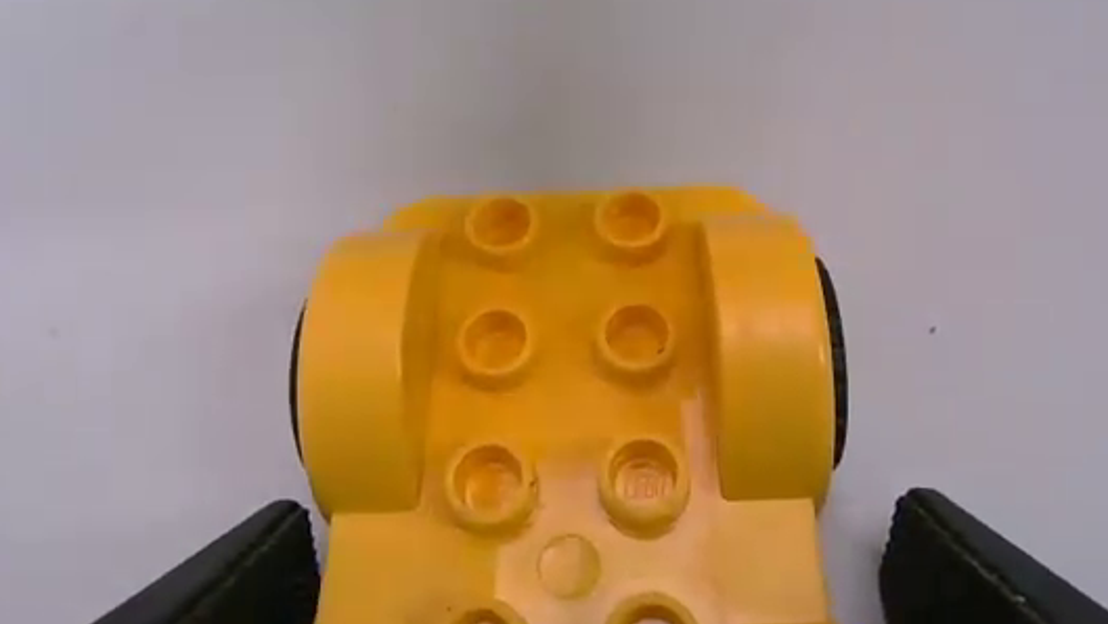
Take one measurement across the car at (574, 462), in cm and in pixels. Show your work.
True size ≈ 5.0 cm
Opposite edges: (302, 462), (834, 462)
Size in pixels = 834 − 302 = 532 px
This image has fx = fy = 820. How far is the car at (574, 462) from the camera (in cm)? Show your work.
Distance = focal length × true size / size in pixels = 820 × 5.0 / 532 = 7.7 cm
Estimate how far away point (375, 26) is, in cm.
15.6
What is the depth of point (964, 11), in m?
0.150
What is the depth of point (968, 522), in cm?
8.2
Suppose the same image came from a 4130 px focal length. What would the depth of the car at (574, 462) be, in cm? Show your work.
Distance = focal length × true size / size in pixels = 4130 × 5.0 / 532 = 38.8 cm
